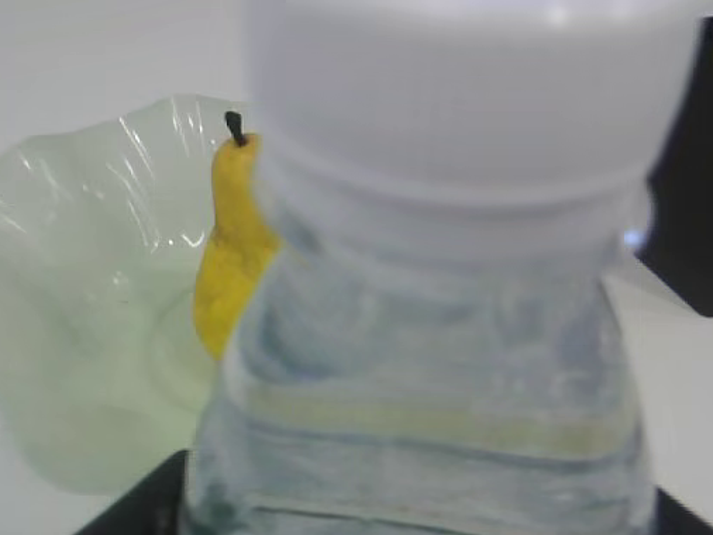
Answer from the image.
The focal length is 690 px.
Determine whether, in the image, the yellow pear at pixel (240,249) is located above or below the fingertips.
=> above
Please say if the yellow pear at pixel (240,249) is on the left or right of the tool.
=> left
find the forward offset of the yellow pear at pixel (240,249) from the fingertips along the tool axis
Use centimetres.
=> 11.3 cm
